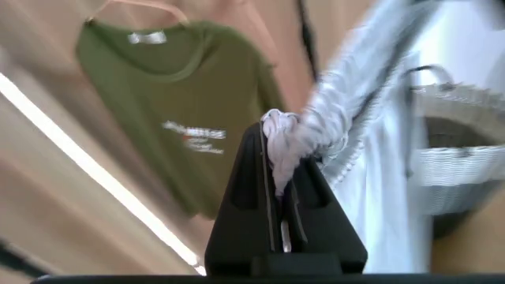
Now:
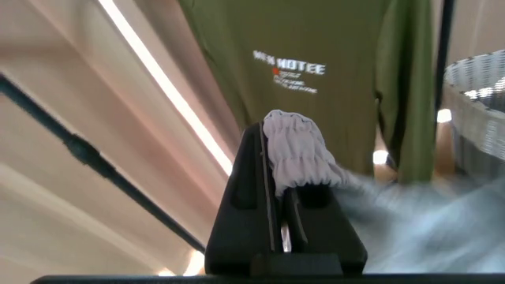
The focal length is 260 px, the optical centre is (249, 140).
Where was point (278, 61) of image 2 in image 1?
[188, 129]
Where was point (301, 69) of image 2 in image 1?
[206, 134]
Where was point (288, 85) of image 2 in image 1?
[198, 149]
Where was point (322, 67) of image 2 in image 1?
[223, 132]
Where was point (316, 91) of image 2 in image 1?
[222, 152]
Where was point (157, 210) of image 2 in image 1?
out of view
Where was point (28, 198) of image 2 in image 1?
out of view
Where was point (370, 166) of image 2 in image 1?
hidden
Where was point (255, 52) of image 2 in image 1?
[167, 123]
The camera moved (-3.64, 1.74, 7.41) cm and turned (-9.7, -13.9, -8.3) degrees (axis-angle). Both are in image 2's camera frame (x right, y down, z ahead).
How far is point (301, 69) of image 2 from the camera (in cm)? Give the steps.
Match in image 1: (206, 134)
Lens distortion: small
With the camera's turn undone = (206, 134) rotated by (9.7, 13.9, 8.3) degrees = (274, 88)
Disparity in x = 274 - 301 = -27 px
Pixels from centre = 274 - 249 = 25 px
Depth = (focal length * move right - pixels from centre * move ahead) / disparity = (260 * (-3.64) - 25 * 7.41) / (-27) = (-946.4 - 185.25) / (-27) = -1131.65 / (-27) = 41.9 cm
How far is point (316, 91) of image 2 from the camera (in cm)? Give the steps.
Match in image 1: (222, 152)
Lens distortion: small
With the camera's turn undone = (222, 152) rotated by (9.7, 13.9, 8.3) degrees = (287, 108)
Disparity in x = 287 - 316 = -29 px
Pixels from centre = 287 - 249 = 38 px
Depth = (focal length * move right - pixels from centre * move ahead) / disparity = (260 * (-3.64) - 38 * 7.41) / (-29) = (-946.4 - 281.58) / (-29) = -1227.98 / (-29) = 42.3 cm
